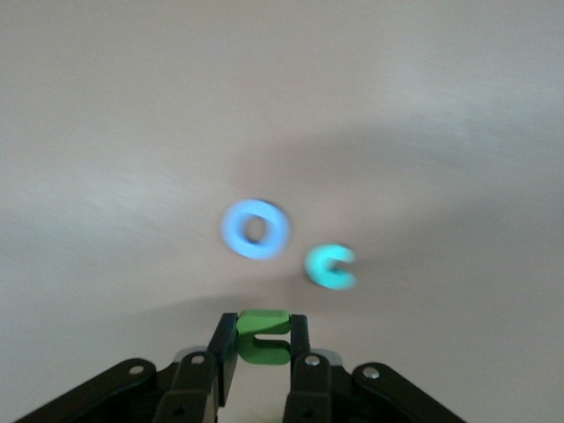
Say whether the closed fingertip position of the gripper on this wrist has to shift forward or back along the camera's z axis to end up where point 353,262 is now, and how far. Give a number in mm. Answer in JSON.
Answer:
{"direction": "forward", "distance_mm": 38}

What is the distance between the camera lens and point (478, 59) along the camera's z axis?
193mm

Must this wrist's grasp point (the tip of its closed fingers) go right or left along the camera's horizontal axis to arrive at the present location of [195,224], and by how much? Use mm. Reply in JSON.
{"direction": "left", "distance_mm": 42}

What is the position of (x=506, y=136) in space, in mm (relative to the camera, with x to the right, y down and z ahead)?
(129, -46, 198)

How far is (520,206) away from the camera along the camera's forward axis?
0.20m

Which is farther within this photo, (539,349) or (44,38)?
(539,349)

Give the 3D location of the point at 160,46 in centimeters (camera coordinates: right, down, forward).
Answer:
(-6.9, -9.4, 18.8)

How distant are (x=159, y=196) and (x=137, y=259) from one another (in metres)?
0.04

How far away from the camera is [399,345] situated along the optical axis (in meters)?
0.21

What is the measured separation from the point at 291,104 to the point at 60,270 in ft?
0.54

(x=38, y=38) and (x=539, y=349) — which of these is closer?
(x=38, y=38)

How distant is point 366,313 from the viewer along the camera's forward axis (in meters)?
0.21

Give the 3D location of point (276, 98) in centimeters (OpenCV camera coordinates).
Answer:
(-0.5, -6.6, 19.2)

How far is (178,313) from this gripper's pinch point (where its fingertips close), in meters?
0.07

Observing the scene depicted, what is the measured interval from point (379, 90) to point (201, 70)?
0.10 metres

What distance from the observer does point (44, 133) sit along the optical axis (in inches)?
7.53

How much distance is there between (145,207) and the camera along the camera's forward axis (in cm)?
19.7

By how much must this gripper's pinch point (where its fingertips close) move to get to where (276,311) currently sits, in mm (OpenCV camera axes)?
(7, -20, -15)

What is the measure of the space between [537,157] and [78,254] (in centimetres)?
27.5

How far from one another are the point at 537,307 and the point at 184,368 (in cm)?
21.2

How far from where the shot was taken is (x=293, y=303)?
0.670ft

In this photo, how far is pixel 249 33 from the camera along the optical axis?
0.619 ft

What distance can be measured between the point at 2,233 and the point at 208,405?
7.18 inches

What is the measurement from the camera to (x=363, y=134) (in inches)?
7.70
